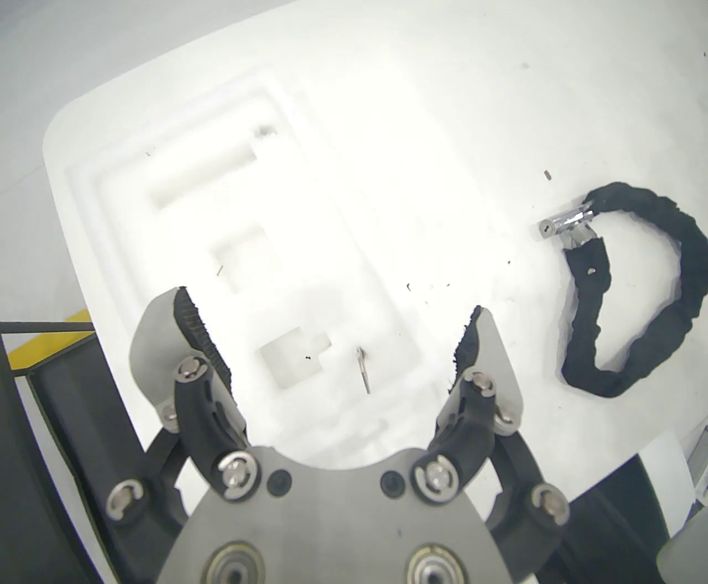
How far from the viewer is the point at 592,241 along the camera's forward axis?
0.228 meters

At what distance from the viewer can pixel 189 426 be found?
7.1 centimetres

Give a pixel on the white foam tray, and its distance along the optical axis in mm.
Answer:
(182,165), 247 mm

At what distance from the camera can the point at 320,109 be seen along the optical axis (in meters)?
0.259

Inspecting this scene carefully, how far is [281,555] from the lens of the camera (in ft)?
0.154

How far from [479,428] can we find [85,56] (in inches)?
19.92

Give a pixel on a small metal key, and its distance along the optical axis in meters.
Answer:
(362,369), 0.234 meters

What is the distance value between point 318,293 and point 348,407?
104mm

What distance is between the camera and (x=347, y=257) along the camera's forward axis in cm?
24.5

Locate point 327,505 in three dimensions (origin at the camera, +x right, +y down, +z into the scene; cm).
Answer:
(-0.2, 4.4, 5.5)

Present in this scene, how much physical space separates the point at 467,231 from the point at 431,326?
9.8 centimetres

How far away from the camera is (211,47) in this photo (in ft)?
0.854

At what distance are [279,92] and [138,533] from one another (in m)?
0.332

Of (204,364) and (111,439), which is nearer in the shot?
(204,364)

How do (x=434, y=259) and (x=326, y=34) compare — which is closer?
(x=434, y=259)

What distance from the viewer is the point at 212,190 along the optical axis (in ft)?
0.805

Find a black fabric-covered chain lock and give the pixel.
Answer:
(637, 298)

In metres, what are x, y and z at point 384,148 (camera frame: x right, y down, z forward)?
(0.045, -0.146, 0.258)

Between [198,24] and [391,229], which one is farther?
[198,24]

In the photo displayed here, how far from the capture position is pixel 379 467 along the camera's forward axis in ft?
0.203
